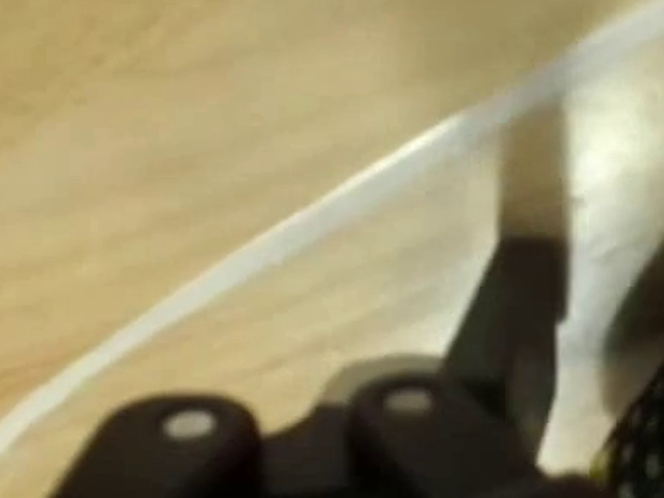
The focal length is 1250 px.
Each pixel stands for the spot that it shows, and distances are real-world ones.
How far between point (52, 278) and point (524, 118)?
0.08m

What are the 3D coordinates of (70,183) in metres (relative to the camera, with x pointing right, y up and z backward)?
(-0.036, 0.009, -0.189)

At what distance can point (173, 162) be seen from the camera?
18.2cm

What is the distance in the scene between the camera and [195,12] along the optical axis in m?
0.17

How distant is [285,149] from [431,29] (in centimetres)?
2.9

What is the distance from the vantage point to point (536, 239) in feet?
0.57

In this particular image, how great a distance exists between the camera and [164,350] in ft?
0.67

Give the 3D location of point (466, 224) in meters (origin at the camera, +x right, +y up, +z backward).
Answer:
(0.019, 0.004, -0.176)

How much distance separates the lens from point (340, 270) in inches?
7.35

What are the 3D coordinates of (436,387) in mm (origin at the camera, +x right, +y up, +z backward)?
(10, -14, -124)

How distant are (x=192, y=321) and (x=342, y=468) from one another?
8.2 cm

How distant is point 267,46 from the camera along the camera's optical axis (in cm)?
16.7

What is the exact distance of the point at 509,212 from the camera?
0.566 ft

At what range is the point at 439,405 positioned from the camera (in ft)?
0.40

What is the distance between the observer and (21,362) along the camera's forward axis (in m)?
0.21

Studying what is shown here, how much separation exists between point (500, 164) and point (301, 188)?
0.03 metres
